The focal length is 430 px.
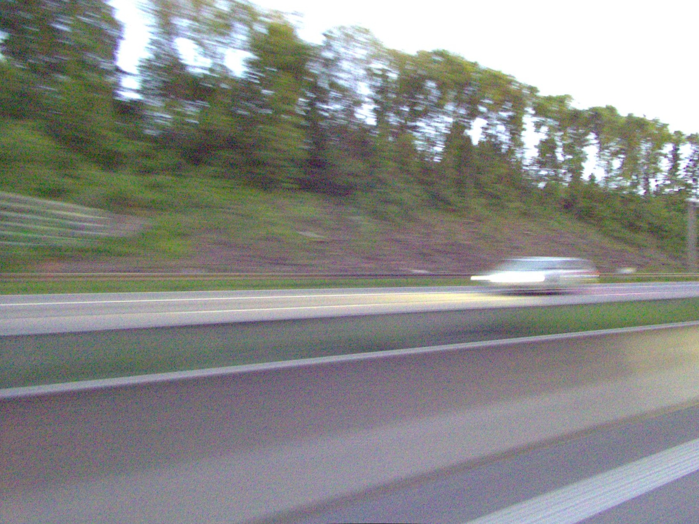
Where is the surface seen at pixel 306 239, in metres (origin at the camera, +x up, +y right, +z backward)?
(1.80, -3.64, -37.08)

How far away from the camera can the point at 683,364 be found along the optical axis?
4.60m

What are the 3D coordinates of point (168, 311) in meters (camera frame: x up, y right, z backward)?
(-1.29, -4.85, -11.97)

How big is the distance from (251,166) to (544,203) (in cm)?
5491

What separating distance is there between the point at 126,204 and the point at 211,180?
8.89m

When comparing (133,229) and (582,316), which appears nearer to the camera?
(582,316)

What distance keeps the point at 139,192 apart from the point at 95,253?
11112 mm

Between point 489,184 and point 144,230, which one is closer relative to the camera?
point 144,230

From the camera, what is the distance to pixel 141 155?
4529 cm

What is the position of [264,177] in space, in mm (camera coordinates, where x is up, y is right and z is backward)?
(8580, -8936, -46161)

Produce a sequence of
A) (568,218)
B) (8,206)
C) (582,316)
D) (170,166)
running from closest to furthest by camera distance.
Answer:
(582,316)
(8,206)
(170,166)
(568,218)

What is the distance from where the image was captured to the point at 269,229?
125ft

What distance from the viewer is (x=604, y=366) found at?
4005 mm

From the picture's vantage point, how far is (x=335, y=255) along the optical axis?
35971 mm

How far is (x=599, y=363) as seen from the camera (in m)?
3.97

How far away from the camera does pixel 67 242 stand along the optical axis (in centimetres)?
2738

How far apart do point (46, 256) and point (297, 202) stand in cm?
2532

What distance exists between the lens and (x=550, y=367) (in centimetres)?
366

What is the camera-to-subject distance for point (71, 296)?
630 inches

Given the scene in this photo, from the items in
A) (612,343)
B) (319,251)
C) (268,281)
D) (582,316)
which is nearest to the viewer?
(612,343)

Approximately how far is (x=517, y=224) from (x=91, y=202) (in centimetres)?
5050

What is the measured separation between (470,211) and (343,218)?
21.5 metres

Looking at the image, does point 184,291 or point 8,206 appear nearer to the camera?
point 184,291
